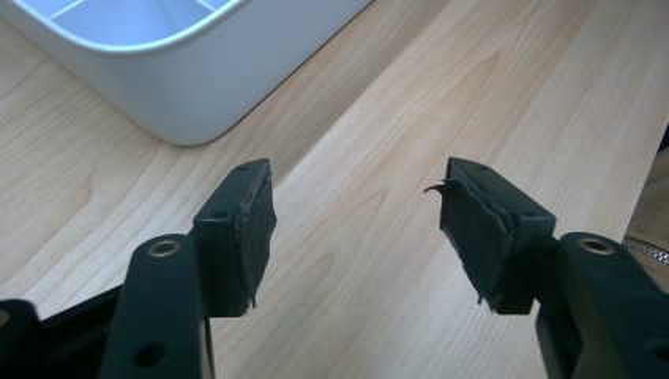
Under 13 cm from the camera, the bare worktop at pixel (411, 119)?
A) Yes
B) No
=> B)
